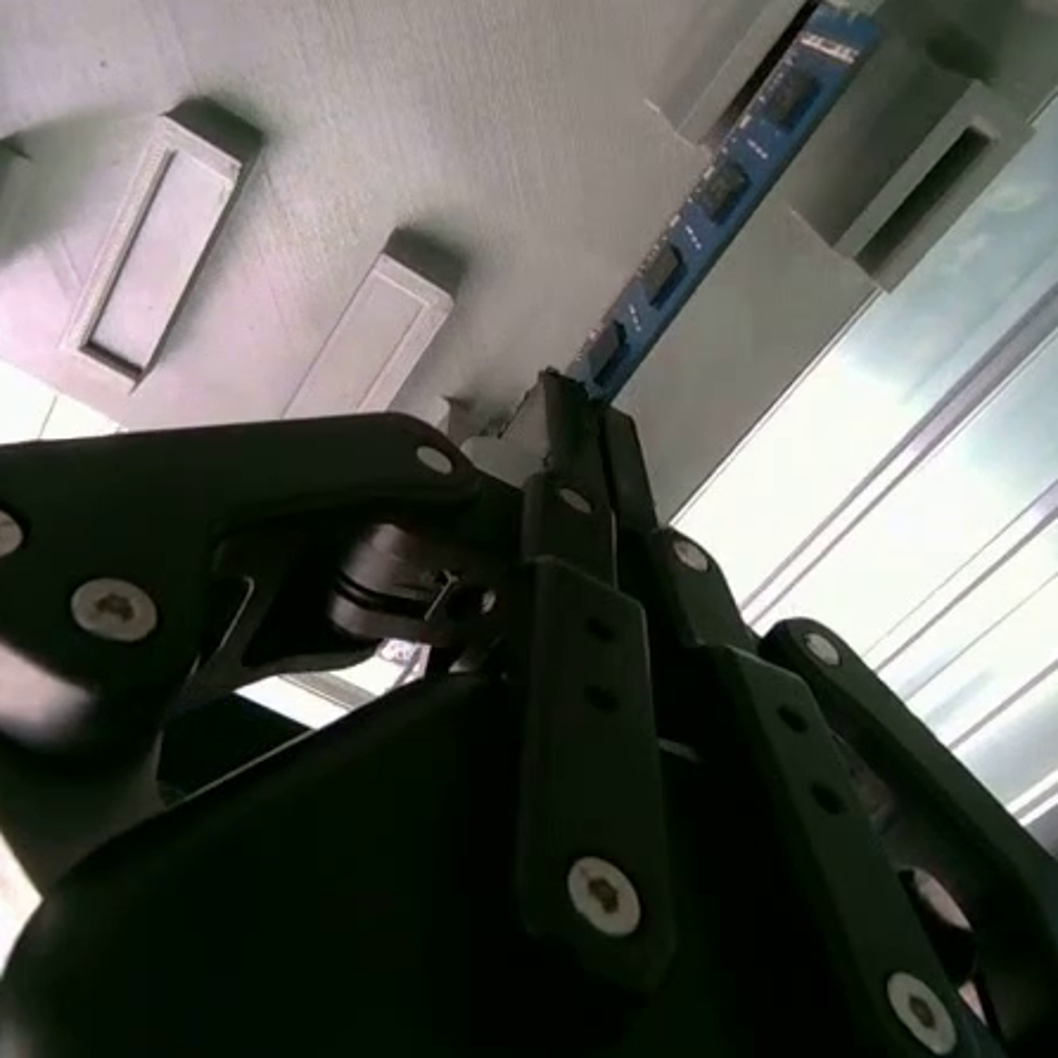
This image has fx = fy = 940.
Taking its longest dimension, the grey holder block at pixel x=200, y=157 measures about 6 centimetres.
